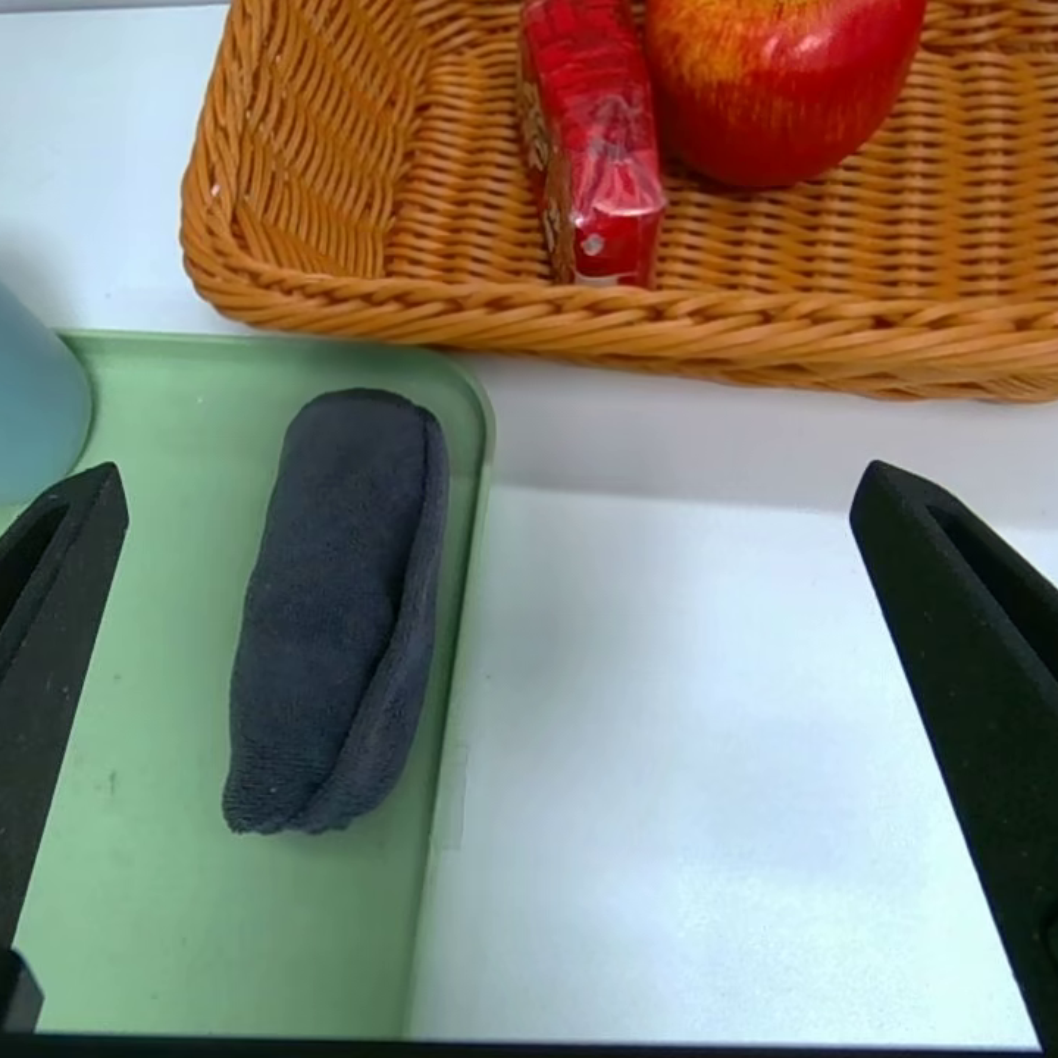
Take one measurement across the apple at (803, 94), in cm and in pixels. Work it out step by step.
Actual size ≈ 7.0 cm
Edge pixels: (657, 94), (898, 94)
Apparent size = 898 − 657 = 241 px
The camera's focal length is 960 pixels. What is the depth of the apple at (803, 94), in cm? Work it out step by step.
Depth = focal length × actual size ÷ apparent size = 960 × 7.0 ÷ 241 = 27.9 cm
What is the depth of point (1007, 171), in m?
0.304
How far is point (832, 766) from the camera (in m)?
0.274
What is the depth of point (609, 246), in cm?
26.9
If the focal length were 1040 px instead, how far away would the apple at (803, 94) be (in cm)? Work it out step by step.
Depth = focal length × actual size ÷ apparent size = 1040 × 7.0 ÷ 241 = 30.2 cm
